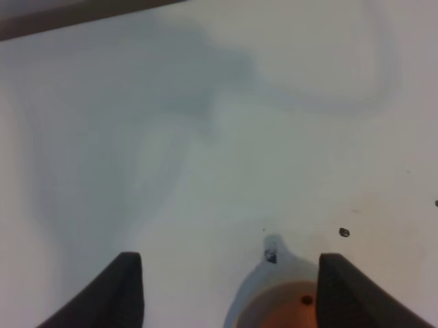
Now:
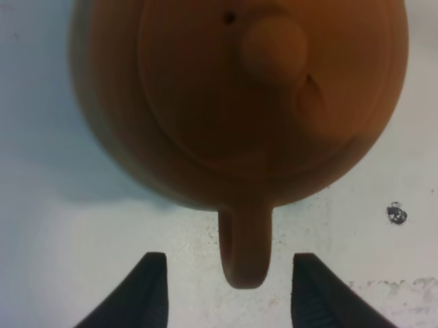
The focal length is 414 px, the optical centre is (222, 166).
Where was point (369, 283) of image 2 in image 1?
out of view
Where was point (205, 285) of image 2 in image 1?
out of view
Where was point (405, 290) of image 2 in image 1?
out of view
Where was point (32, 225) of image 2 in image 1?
out of view
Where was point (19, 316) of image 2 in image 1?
out of view
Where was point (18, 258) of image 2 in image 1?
out of view
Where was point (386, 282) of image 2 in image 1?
out of view
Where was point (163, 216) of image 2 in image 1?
out of view
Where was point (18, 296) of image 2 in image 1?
out of view
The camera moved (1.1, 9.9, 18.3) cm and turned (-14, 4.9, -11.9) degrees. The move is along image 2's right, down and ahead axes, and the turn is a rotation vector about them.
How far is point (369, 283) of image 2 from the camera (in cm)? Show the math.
Same point in image 1: out of view, so can't triangulate
Depth by eye ≈ 18.5 cm
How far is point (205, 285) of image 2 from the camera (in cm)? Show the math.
Same point in image 1: out of view, so can't triangulate
Depth by eye ≈ 17.6 cm
